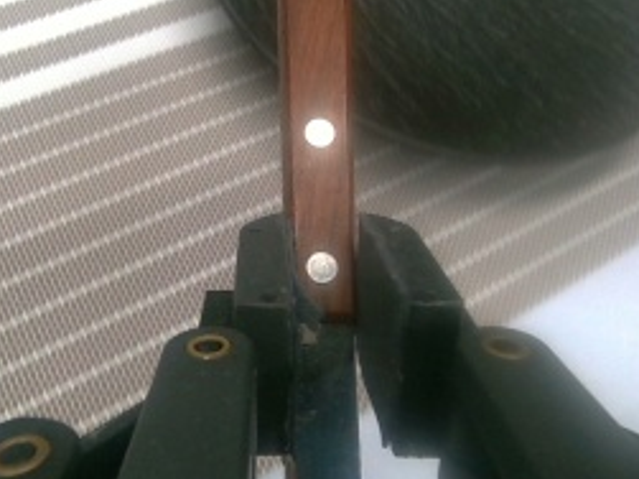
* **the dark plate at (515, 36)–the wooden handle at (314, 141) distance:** 17.4 cm
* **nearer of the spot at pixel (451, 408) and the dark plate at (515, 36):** The spot at pixel (451, 408)
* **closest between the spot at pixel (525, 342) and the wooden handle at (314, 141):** The spot at pixel (525, 342)
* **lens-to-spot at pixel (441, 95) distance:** 21.4 cm
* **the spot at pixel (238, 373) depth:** 6.7 cm
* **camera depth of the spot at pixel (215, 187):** 19.4 cm
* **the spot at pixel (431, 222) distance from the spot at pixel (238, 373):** 15.1 cm
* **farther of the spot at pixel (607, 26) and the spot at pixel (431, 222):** The spot at pixel (607, 26)
